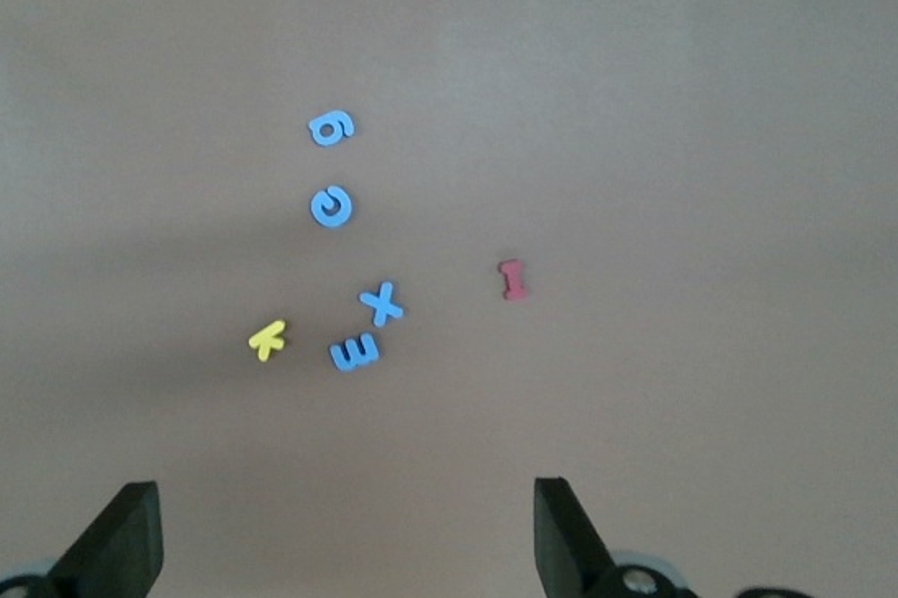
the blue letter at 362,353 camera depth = 20.9 inches.
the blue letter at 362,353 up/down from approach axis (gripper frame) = Down by 2.4 inches.
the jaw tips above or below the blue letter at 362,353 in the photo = Below.
